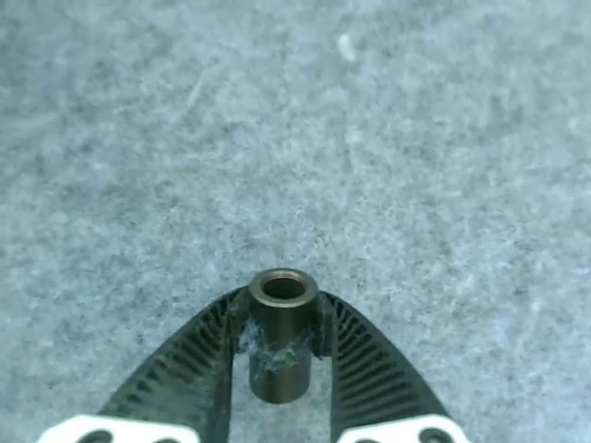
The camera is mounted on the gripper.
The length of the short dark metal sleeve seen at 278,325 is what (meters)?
0.038 m
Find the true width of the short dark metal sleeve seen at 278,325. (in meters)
0.017 m
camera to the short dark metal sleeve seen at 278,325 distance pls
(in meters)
0.108 m
